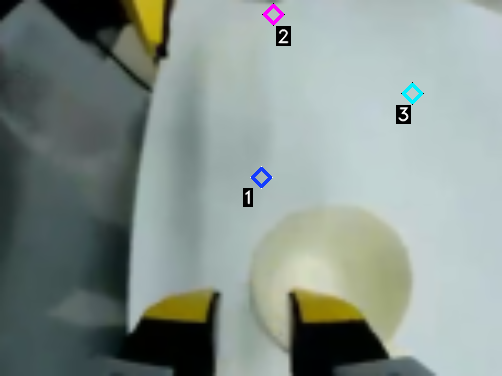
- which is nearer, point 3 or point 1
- Point 1.
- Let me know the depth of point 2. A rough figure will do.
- 35 centimeters.
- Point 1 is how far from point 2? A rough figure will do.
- 24 centimeters.
